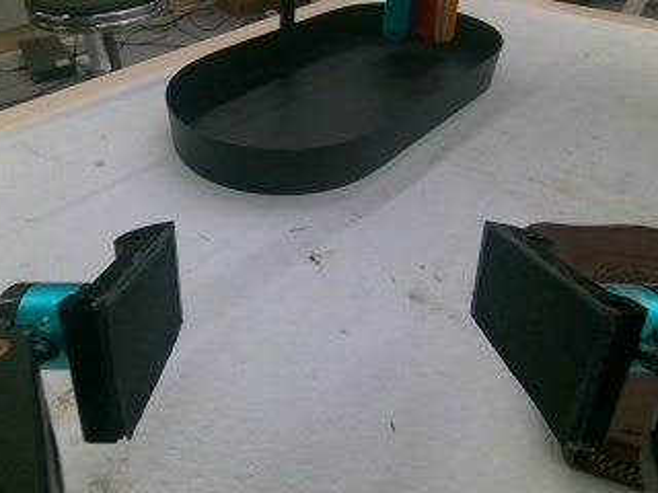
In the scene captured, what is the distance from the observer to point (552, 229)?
20.7cm

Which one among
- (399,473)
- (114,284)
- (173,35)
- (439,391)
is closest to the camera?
(114,284)

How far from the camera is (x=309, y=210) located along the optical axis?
0.25m

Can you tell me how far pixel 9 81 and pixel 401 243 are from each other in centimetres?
206.3

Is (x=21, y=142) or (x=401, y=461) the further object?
(x=21, y=142)

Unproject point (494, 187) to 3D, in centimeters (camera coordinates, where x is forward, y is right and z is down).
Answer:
(26.9, 9.5, -3.4)

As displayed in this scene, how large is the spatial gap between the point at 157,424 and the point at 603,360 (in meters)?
0.14

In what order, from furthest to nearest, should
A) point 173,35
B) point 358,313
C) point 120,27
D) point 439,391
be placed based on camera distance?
1. point 173,35
2. point 120,27
3. point 358,313
4. point 439,391

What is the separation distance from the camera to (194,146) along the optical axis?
25.0 cm

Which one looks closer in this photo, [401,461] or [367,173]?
[401,461]

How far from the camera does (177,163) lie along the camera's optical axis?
27.3 centimetres

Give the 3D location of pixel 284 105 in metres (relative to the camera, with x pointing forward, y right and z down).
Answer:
(0.331, -0.034, -0.105)

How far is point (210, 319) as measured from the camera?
189 millimetres

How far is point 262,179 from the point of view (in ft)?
0.81

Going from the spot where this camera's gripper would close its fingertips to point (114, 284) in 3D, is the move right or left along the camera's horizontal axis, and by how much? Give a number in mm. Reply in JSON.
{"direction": "left", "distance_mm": 35}

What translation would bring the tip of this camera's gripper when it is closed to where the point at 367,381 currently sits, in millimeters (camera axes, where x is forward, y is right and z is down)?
(59, 15, 44)

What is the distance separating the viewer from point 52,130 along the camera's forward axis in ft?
0.97

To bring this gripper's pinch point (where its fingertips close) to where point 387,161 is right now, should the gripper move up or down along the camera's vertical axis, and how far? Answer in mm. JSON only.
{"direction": "up", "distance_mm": 60}

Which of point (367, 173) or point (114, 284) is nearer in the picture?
point (114, 284)

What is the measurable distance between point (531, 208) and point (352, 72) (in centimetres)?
19.7

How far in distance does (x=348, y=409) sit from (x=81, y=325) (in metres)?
0.12

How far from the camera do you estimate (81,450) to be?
145 mm

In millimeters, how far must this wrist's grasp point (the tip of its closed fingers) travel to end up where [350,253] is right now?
110

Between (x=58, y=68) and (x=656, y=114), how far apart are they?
1991 millimetres

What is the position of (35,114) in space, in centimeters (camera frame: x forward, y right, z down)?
(31.2, -21.8, -9.9)

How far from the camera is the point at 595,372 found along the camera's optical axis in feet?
0.25
